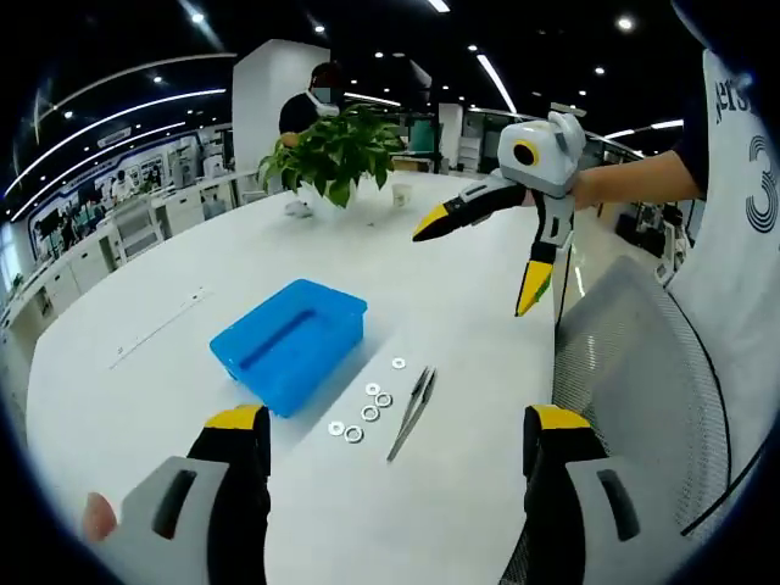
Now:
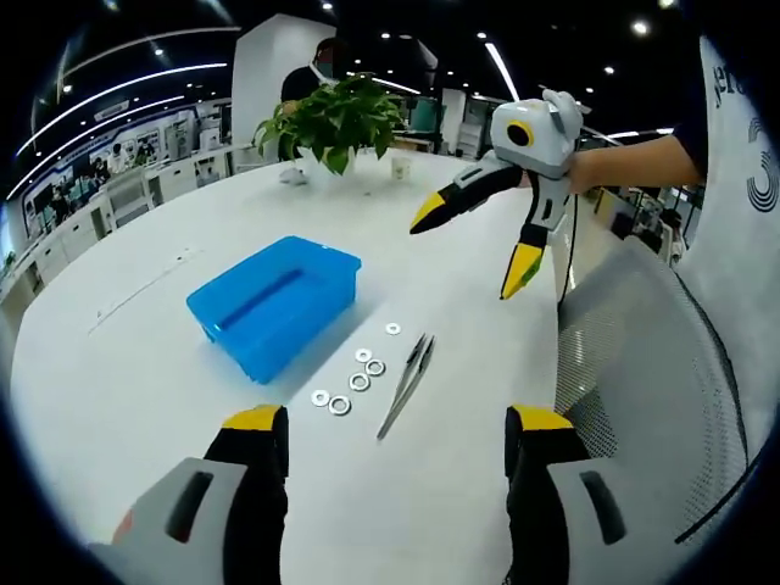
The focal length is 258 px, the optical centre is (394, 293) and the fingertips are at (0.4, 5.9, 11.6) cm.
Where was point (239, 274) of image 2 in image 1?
[256, 318]
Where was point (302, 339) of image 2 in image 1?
[318, 377]
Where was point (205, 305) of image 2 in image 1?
[226, 347]
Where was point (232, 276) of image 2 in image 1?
[249, 320]
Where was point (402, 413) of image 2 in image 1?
[409, 438]
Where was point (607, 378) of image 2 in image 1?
[602, 393]
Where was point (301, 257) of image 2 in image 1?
[311, 300]
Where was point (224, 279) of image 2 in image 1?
[243, 323]
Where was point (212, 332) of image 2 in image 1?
[235, 372]
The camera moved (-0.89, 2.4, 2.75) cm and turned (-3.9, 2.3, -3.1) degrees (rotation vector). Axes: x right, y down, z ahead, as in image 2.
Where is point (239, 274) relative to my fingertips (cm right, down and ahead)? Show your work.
In image 1: (256, 318)
Lens distortion: too large to triangulate
Depth ≈ 25.7 cm
Right of the camera ≈ -17.8 cm
Down from the camera ≈ -2.1 cm
From the fingertips = (right, down, depth) - fingertips = (-17.8, -2.1, 25.7) - (0.4, 5.9, 11.6) = (-18.2, -8.0, 14.1) cm
Between the fingers? no
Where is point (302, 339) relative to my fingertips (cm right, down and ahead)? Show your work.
In image 1: (318, 377)
Lens distortion: too large to triangulate
Depth ≈ 23.4 cm
Right of the camera ≈ -8.8 cm
Down from the camera ≈ 4.4 cm
From the fingertips = (right, down, depth) - fingertips = (-8.8, 4.4, 23.4) - (0.4, 5.9, 11.6) = (-9.2, -1.5, 11.8) cm
Between the fingers? no
